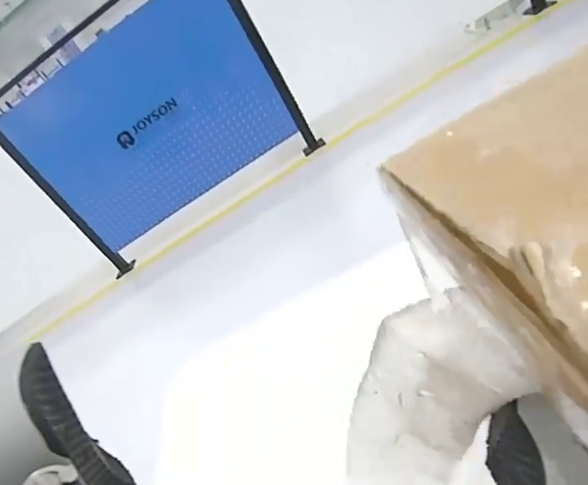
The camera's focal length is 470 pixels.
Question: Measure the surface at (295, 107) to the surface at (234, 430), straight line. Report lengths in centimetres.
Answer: 277.9 cm

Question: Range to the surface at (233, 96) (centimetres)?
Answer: 290.5 cm

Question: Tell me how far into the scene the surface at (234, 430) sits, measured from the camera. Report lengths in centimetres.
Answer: 35.5 cm

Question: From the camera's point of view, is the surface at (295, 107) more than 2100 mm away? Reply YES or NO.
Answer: YES

